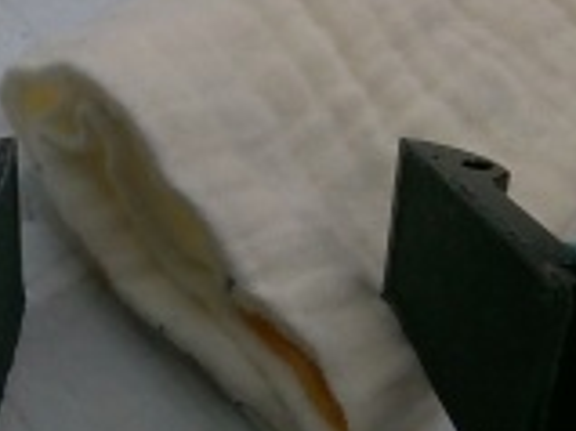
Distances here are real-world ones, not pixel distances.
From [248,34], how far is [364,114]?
21mm

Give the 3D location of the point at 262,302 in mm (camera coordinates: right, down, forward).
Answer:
(-4, 11, 100)

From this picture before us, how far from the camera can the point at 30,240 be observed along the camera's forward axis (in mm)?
112

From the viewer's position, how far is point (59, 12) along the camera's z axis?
0.439ft

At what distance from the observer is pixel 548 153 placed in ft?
0.364

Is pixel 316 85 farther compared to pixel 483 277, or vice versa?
pixel 316 85

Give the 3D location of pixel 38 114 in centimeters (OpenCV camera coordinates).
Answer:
(-3.1, -1.3, 9.4)

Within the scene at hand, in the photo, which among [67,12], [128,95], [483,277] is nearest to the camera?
[483,277]

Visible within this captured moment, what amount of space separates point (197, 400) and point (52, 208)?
0.115 ft

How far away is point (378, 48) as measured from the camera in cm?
11.1

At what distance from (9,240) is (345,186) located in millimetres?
42

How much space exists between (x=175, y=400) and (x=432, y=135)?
0.049m

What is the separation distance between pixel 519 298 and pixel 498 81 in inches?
2.30

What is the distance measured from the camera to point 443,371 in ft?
0.284

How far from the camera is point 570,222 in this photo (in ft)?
0.367

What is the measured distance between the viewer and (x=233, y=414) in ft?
0.362

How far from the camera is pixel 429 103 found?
107 mm

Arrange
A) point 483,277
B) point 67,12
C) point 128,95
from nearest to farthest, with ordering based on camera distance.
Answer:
1. point 483,277
2. point 128,95
3. point 67,12

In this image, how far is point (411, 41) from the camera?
0.124 metres

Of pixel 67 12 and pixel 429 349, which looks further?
pixel 67 12

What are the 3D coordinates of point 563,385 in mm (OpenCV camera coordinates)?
(22, 14, 73)

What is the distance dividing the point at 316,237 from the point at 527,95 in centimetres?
5.1

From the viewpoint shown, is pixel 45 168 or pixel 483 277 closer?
pixel 483 277
